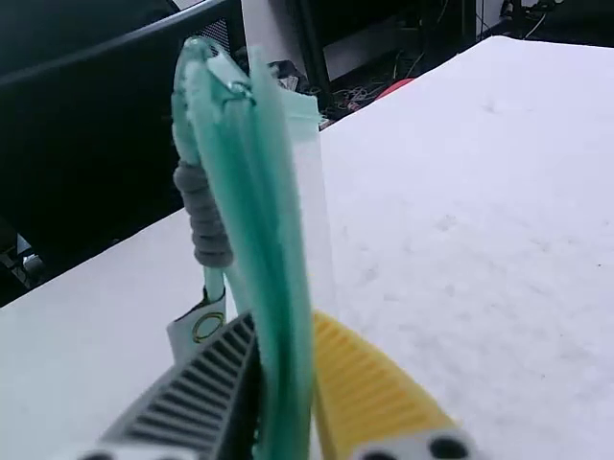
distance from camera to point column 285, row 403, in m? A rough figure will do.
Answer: 0.11 m.
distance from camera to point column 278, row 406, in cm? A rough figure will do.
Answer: 11 cm.
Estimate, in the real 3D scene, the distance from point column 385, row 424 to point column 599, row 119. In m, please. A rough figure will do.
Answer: 0.45 m.
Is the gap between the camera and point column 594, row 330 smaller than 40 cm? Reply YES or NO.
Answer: YES.
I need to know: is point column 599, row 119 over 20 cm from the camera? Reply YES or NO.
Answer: YES.
